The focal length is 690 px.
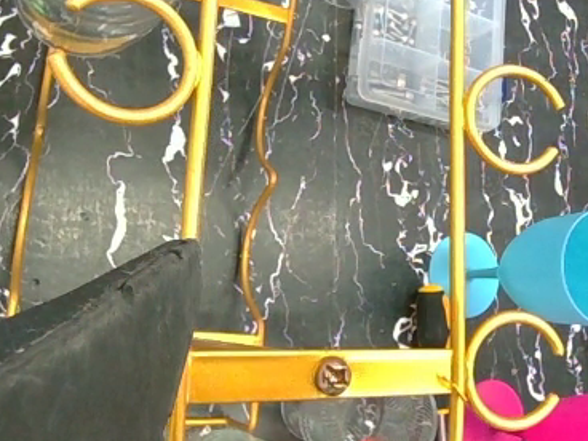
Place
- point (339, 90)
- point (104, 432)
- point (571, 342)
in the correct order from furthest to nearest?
point (571, 342) > point (339, 90) > point (104, 432)

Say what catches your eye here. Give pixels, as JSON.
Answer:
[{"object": "wine glass rack", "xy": [457, 200]}]

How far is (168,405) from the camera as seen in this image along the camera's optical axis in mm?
139

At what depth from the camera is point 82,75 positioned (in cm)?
49.3

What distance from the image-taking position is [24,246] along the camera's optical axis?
472 millimetres

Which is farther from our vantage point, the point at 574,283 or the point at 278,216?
the point at 278,216

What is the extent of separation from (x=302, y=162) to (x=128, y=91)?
13.8 centimetres

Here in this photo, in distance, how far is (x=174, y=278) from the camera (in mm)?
141

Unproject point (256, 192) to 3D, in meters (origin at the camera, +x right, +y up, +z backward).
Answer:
(-0.026, 0.022, -0.533)

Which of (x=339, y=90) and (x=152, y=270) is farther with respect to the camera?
(x=339, y=90)

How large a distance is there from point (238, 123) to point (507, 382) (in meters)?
0.325

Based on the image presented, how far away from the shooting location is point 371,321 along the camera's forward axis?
0.559 metres

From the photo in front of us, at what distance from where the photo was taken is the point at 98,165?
493 millimetres

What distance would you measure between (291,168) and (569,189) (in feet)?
0.973

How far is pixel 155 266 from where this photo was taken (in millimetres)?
132

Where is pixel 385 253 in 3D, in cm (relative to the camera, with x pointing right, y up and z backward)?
(7.7, -2.7, -57.0)

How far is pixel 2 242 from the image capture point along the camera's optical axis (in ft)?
1.534

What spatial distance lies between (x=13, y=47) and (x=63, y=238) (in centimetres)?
13.0
